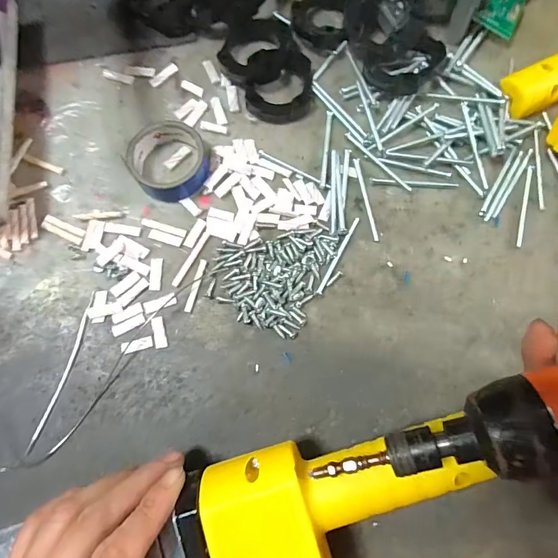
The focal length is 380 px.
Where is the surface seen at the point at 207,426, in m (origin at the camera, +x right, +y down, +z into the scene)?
(-0.044, 0.091, 0.233)

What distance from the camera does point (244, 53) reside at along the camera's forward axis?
0.286 metres

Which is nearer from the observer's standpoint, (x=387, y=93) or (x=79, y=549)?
(x=79, y=549)

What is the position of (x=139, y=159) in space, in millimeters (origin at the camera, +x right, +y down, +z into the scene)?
(-99, -85, 268)

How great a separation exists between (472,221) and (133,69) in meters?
0.275

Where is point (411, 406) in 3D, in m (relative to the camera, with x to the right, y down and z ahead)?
(0.083, 0.081, 0.238)

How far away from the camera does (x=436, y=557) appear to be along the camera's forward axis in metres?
0.218

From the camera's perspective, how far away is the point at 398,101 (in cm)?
28.1

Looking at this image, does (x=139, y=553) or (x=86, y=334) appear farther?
(x=86, y=334)

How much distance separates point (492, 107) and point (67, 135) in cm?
31.4

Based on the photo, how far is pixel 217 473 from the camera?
0.194 meters

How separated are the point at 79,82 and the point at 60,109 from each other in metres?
0.026

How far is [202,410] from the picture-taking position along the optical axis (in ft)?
0.771

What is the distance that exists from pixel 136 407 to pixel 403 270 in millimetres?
195

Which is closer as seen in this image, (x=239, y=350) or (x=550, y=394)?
(x=550, y=394)

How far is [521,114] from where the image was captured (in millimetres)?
278

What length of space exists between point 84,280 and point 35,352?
0.054 m

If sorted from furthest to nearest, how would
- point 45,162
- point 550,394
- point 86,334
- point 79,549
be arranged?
point 45,162 > point 86,334 > point 79,549 > point 550,394

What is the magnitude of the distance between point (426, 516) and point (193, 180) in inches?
10.14

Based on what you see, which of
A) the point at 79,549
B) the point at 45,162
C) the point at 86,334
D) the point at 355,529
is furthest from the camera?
the point at 45,162

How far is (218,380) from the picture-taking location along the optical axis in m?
0.239

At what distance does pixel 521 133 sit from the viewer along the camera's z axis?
0.904ft

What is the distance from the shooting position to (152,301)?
9.83 inches
